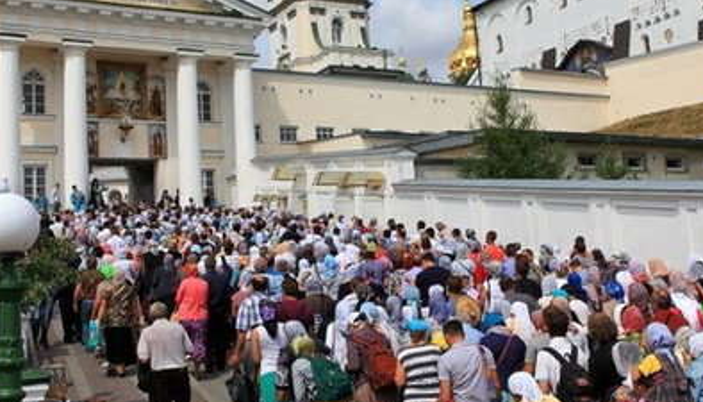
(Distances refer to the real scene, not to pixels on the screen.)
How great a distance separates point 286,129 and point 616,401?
123 feet

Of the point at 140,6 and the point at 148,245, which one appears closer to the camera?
the point at 148,245

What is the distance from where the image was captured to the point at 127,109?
36444 mm

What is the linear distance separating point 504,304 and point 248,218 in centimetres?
1355

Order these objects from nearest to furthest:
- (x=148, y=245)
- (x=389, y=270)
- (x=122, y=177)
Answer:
(x=389, y=270) → (x=148, y=245) → (x=122, y=177)

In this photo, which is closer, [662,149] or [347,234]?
[347,234]

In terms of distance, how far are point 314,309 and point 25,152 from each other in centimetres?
2868

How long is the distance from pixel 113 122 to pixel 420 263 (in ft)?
92.8

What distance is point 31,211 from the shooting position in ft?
15.7

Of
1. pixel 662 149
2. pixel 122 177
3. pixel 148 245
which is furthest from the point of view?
pixel 122 177

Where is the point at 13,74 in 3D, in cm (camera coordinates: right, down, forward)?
(-1487, -556, 3196)

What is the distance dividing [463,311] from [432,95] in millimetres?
40652

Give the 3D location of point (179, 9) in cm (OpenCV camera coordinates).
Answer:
(-840, -930, 3566)

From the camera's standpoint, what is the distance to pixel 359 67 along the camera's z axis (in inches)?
2511

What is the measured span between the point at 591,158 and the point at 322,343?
948 inches

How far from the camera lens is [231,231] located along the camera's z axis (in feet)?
56.7

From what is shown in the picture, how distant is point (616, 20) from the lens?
65.1 metres

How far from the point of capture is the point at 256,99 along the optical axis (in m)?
40.9

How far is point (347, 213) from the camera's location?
90.2 ft

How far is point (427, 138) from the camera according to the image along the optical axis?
27.8 meters

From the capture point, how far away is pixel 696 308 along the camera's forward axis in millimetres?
8002

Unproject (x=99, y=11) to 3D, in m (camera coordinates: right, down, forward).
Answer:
(-11.64, -8.71, 33.54)
